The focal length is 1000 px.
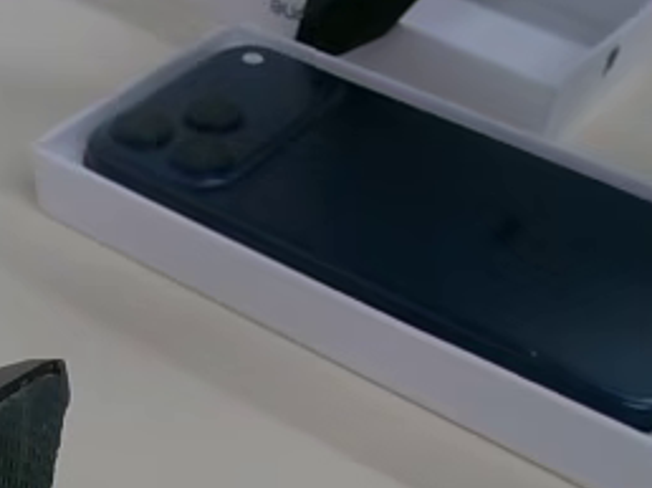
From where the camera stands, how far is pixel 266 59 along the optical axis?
0.911 feet

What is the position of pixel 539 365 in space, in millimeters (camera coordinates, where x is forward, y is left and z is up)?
(197, -42, -24)

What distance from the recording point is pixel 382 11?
11.64 inches

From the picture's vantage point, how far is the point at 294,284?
213 millimetres

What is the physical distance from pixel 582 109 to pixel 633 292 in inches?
4.40

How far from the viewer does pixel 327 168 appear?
242 mm

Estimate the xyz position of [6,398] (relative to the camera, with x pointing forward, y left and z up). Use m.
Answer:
(0.086, 0.028, -0.014)

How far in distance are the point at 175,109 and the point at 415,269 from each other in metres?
0.078

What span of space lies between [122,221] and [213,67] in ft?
0.193

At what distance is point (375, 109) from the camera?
0.266m

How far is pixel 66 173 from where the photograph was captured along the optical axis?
0.773ft

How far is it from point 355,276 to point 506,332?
0.111ft

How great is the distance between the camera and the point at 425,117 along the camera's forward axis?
265mm

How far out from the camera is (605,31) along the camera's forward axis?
1.153ft

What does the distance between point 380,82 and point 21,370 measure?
0.193m

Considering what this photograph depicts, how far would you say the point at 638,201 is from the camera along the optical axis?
9.69 inches

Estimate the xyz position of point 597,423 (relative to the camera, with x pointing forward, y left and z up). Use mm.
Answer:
(188, -52, -34)

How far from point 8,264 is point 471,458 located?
0.376ft
